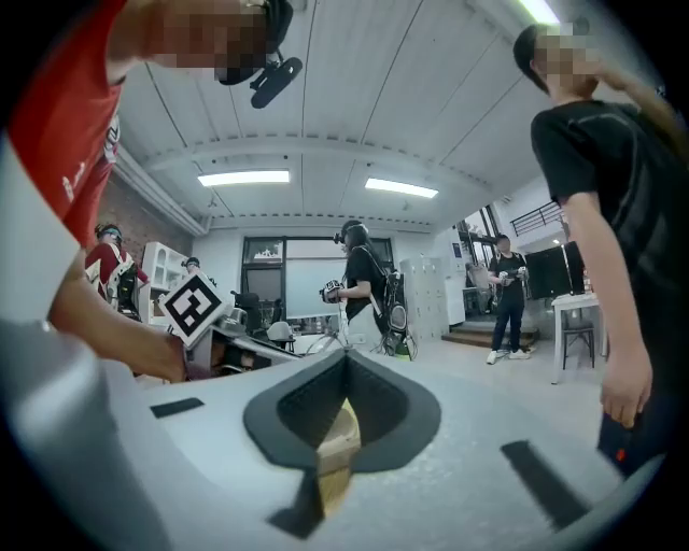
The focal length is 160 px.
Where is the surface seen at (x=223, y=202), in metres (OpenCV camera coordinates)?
(-2.322, -1.295, 2.494)

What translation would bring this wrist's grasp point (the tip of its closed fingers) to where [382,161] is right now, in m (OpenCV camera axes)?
(0.472, -1.472, 1.738)

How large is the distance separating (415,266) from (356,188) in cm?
190.2

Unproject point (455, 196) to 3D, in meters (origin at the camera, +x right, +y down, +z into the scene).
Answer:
(2.200, -1.517, 2.745)

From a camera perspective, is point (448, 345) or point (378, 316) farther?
point (448, 345)

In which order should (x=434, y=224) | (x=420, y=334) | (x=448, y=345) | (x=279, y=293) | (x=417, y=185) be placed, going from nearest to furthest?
(x=417, y=185), (x=448, y=345), (x=420, y=334), (x=279, y=293), (x=434, y=224)

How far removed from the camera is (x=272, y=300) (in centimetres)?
329.5

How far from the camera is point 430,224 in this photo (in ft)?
13.24

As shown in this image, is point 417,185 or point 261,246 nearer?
point 417,185

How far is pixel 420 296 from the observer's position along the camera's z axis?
10.106ft

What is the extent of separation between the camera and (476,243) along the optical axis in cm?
457.0

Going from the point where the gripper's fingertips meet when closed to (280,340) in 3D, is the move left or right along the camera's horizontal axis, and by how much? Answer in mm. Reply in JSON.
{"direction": "left", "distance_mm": 928}

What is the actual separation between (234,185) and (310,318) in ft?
9.41

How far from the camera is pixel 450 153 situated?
177.8 cm

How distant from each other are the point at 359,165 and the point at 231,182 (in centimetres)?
173.2

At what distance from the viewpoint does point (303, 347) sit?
8.915 feet

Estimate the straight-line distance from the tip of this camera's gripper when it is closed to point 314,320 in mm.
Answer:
3439

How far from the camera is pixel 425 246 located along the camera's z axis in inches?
156.50

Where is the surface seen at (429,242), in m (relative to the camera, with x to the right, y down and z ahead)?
(2.193, -0.771, 4.030)

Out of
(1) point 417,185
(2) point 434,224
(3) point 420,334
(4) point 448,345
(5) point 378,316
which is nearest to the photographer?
(5) point 378,316

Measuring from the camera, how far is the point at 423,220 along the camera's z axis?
3.81 metres

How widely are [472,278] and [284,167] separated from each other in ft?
17.09

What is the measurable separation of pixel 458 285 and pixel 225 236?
540.6 centimetres

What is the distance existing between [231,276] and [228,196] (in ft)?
5.19

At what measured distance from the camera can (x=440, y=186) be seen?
250.4 centimetres

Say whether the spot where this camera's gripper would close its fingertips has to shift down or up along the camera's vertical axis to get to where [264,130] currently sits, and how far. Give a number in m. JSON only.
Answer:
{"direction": "up", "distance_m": 1.663}

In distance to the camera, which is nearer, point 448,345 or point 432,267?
point 448,345
